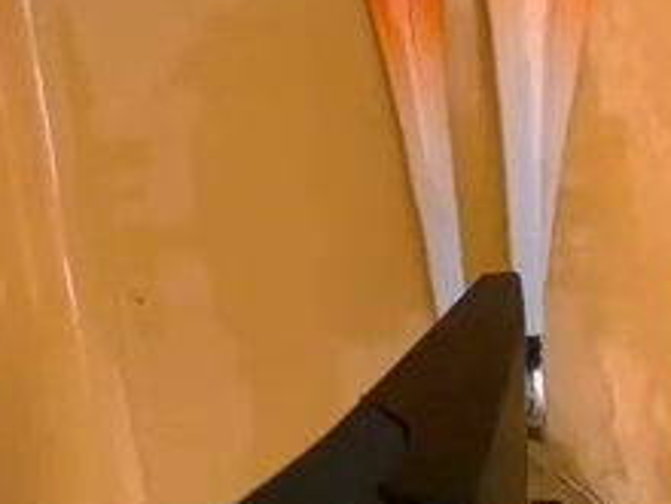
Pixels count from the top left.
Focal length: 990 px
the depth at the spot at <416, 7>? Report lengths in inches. 5.7 in.
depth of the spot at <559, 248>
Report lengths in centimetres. The camera is 15.4 cm from the spot at <559, 248>.
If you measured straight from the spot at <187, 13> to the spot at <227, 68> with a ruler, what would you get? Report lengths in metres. Straight line: 0.010 m.
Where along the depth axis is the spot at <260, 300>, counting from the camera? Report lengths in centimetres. The camera is 15.8 cm from the spot at <260, 300>.
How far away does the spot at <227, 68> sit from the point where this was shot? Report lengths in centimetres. 15.2 cm, roughly.
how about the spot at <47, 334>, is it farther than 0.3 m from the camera no
